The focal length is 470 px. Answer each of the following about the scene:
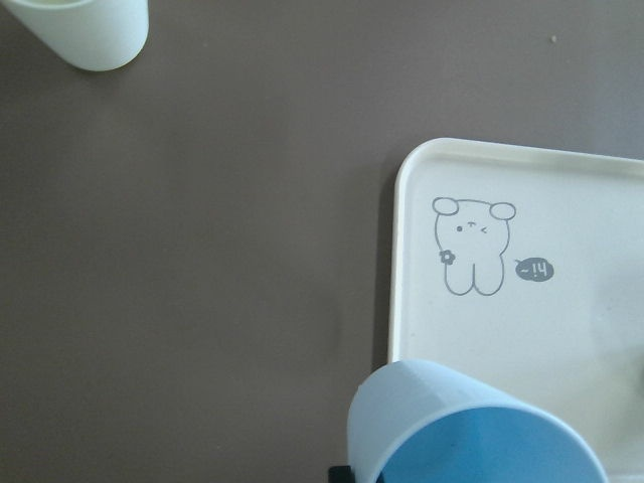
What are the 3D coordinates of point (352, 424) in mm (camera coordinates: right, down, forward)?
(13, 75, 195)

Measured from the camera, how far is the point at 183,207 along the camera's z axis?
0.25 meters

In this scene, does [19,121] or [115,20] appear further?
[19,121]

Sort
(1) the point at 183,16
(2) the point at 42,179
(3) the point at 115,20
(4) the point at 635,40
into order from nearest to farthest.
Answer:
(3) the point at 115,20
(2) the point at 42,179
(1) the point at 183,16
(4) the point at 635,40

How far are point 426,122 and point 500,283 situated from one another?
10.3 centimetres

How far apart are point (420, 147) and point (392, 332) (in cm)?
10.6

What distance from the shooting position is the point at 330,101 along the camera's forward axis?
271 mm

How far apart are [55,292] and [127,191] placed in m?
0.06

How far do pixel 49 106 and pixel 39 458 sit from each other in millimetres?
182

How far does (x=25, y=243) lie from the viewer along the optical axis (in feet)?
0.79

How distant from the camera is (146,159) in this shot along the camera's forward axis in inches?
10.02

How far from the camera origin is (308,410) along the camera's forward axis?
24.6 centimetres

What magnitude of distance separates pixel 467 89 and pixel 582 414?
0.651 feet

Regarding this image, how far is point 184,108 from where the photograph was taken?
261mm

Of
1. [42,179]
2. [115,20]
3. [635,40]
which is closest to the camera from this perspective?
[115,20]

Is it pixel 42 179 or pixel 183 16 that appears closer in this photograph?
pixel 42 179

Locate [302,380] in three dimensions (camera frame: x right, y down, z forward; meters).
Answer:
(-0.011, 0.072, 0.247)

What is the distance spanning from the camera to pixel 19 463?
227 millimetres

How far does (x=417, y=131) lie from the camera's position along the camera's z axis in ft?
0.90

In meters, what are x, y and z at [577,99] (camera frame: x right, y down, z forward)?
(0.158, -0.090, 0.290)

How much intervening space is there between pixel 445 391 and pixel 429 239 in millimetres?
98

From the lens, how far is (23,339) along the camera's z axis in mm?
235

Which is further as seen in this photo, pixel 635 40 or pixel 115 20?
pixel 635 40
